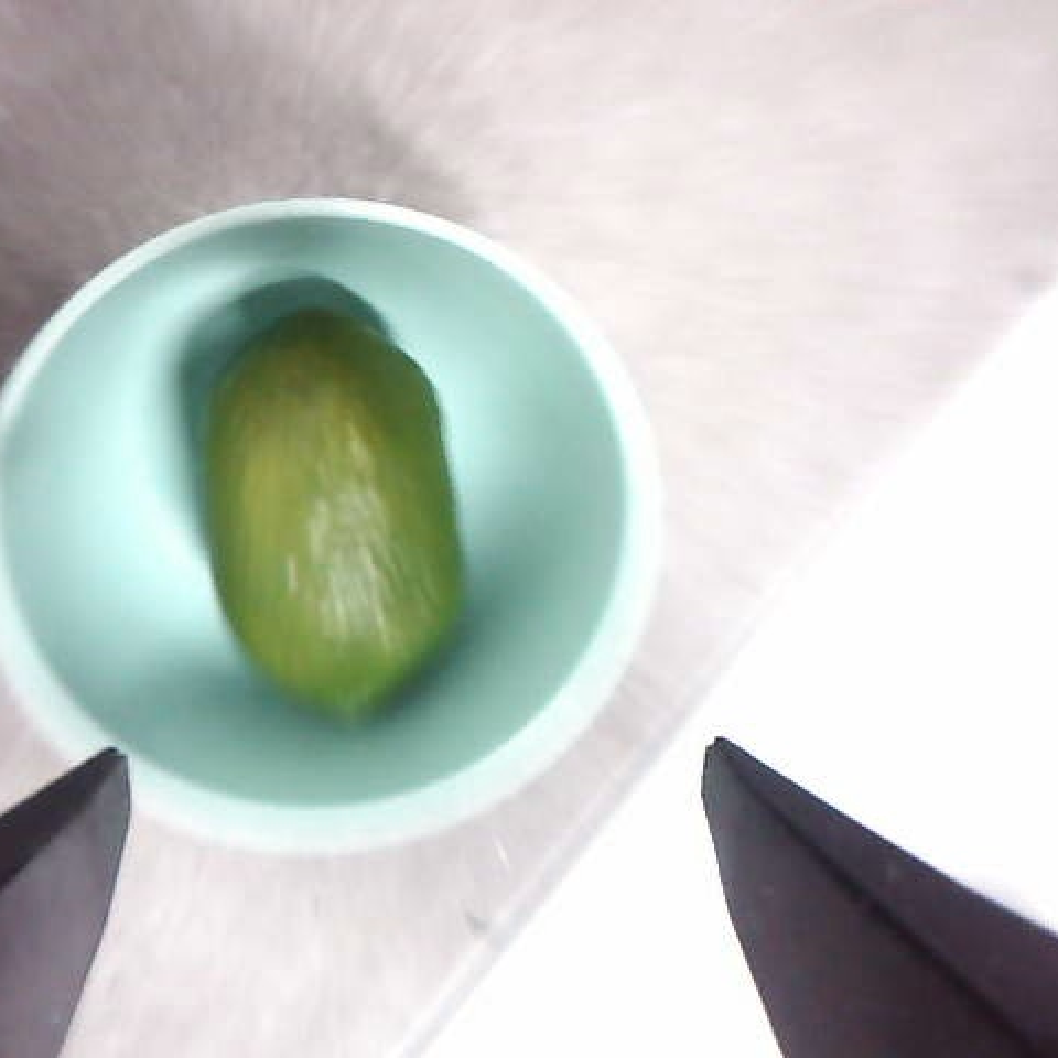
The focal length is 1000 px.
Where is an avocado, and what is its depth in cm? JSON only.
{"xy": [333, 514], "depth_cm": 18.4}
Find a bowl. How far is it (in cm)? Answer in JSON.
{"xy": [62, 554], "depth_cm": 19.6}
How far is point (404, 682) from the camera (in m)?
0.21
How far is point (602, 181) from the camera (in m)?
0.22
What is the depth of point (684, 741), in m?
0.27
